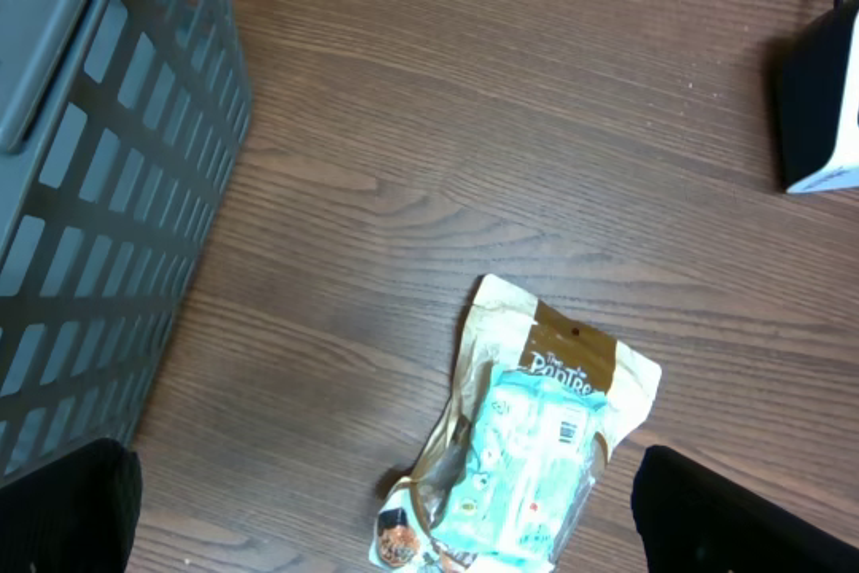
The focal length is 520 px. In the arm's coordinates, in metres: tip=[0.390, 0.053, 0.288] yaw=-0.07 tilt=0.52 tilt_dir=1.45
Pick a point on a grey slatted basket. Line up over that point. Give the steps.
Grey slatted basket: pixel (37, 233)
Going straight down, the gripper lands at: (364, 359)
Gap right in the picture ≈ -0.109 m
Gap up in the picture ≈ 0.055 m
Picture right, in the arm's axes = (cos(yaw), sin(yaw)) = (cos(-0.07), sin(-0.07)) = (0.998, -0.070)
Picture up, in the arm's axes = (-sin(yaw), cos(yaw)) = (0.070, 0.998)
Move = gap right × picture right + gap up × picture up = -0.109 × (0.998, -0.070) + 0.055 × (0.070, 0.998) = (-0.105, 0.063) m
New position = tip + move = (0.390, 0.053) + (-0.105, 0.063) = (0.285, 0.116) m
Distance to move = √((-0.105)² + 0.063²) = 0.122 m
Lined up before the move (within 0.02 m)? 0.122 ≥ 0.02, so no
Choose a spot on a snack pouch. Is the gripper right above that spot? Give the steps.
Snack pouch: pixel (554, 384)
Going straight down, the gripper lands at: (364, 359)
Gap right in the picture ≈ 0.127 m
Gap up in the picture ≈ -0.013 m
Picture right, in the arm's axes = (cos(yaw), sin(yaw)) = (cos(-0.07), sin(-0.07)) = (0.998, -0.070)
Picture up, in the arm's axes = (-sin(yaw), cos(yaw)) = (0.070, 0.998)
Move = gap right × picture right + gap up × picture up = 0.127 × (0.998, -0.070) + (-0.013) × (0.070, 0.998) = (0.126, -0.022) m
New position = tip + move = (0.390, 0.053) + (0.126, -0.022) = (0.516, 0.031) m
Distance to move = √(0.126² + (-0.022)²) = 0.128 m
Lined up (within 0.02 m)? 0.128 ≥ 0.02, so no
